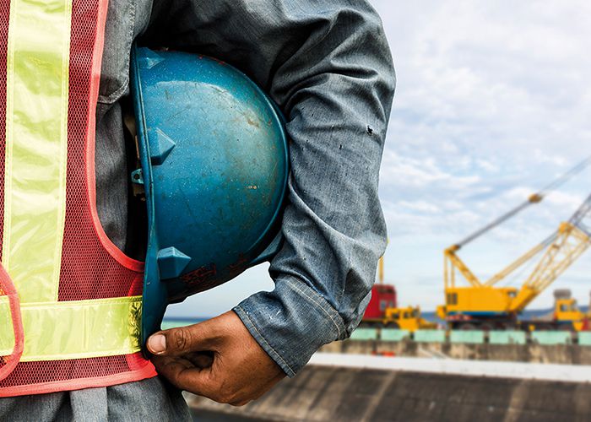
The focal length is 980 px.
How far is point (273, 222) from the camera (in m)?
0.98
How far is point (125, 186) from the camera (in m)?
0.90
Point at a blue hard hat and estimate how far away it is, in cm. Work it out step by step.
Pixel: (204, 174)
Edges: (202, 290), (204, 57)
Span in the image = sqrt((204 - 202)^2 + (290 - 57)^2) = 233 px
Real span ≈ 22.0 cm
Depth = focal length * real span / span in the image = 980 * 22.0 / 233 = 92.5 cm
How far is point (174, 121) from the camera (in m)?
0.91
